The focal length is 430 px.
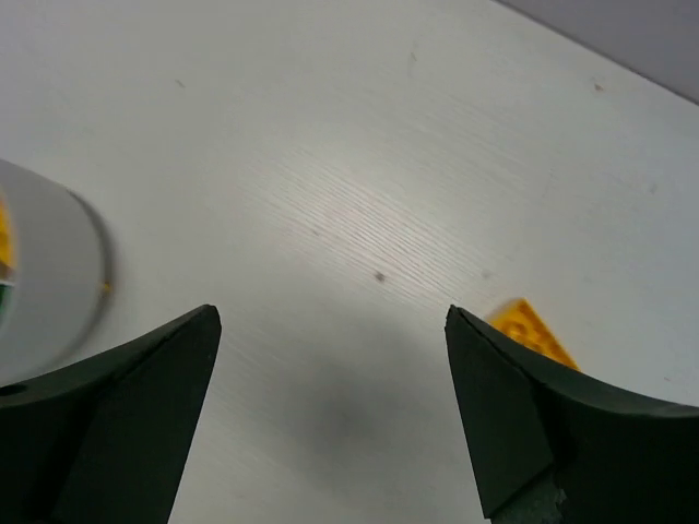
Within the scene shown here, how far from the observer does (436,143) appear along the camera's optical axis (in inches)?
11.98

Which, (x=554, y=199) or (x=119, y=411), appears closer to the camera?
(x=119, y=411)

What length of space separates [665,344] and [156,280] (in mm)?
359

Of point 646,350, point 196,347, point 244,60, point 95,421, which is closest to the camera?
point 95,421

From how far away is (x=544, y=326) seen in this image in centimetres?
27.2

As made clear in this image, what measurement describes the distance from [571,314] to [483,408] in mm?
219

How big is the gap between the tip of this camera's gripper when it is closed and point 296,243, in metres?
0.163

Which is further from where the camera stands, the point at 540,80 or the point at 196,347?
the point at 540,80

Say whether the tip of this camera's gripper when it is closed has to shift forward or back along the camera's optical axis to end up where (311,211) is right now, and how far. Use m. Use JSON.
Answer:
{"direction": "forward", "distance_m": 0.157}

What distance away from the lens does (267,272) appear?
0.306 metres

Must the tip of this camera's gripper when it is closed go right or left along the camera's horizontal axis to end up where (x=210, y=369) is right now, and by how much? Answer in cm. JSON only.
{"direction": "left", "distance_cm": 4.0}

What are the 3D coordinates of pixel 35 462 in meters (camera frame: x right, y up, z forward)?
(-0.047, -0.029, 0.064)

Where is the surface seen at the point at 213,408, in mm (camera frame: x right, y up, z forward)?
(-97, -99, 302)

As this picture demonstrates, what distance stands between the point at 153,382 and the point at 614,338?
297mm

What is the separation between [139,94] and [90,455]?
31.3cm

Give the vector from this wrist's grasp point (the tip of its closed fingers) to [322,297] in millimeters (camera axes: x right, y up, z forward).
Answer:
(-13, -4, 153)

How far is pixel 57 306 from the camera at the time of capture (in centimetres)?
24.3

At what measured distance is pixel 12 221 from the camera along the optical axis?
0.220 metres

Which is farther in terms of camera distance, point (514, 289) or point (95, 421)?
point (514, 289)

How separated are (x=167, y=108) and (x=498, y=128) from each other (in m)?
0.243

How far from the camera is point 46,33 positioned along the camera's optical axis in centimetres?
32.6

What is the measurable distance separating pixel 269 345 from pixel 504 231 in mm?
183

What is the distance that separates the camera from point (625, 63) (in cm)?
29.8

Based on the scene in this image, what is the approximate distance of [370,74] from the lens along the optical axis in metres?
0.310

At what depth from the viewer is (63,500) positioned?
7.2cm

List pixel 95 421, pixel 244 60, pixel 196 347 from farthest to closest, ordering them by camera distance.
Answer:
pixel 244 60
pixel 196 347
pixel 95 421

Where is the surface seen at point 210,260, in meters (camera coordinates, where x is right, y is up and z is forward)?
(-0.101, 0.006, 0.308)
